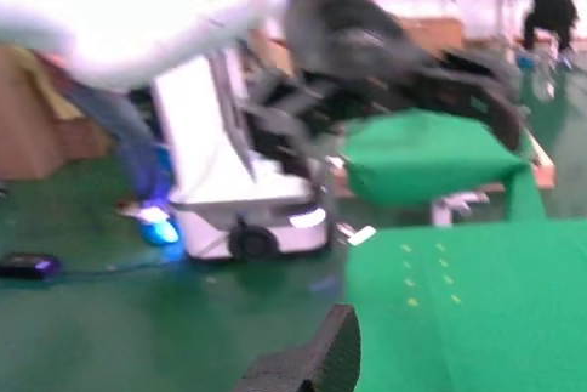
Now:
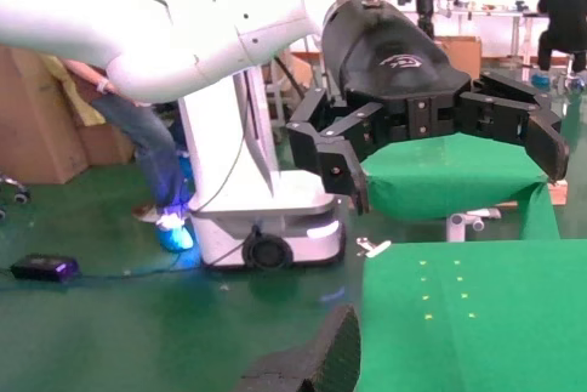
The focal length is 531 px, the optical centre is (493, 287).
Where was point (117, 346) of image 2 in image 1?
[103, 343]
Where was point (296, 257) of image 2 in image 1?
[283, 248]
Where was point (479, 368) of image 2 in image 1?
[465, 352]
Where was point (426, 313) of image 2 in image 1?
[409, 298]
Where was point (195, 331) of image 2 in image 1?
[183, 325]
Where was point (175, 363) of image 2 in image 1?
[163, 358]
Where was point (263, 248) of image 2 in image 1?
[248, 239]
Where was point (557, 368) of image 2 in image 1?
[543, 349]
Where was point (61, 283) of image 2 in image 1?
[44, 280]
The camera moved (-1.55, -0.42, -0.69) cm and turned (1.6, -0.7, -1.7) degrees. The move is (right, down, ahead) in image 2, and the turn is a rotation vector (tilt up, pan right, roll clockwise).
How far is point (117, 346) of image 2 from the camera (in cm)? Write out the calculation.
Match in image 1: (103, 343)
Lens distortion: small
Corrected for the turn = (103, 343) rotated by (-1.6, 0.7, 1.7) degrees = (110, 346)
Shift in x = 110 - 117 = -7 px, too small to triangulate
Depth by eye ~ 151.7 cm
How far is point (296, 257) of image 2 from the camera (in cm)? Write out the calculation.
Match in image 1: (283, 248)
Lens distortion: small
Corrected for the turn = (283, 248) rotated by (-1.6, 0.7, 1.7) degrees = (292, 257)
Shift in x = 292 - 296 = -4 px, too small to triangulate
Depth by eye ~ 186.5 cm
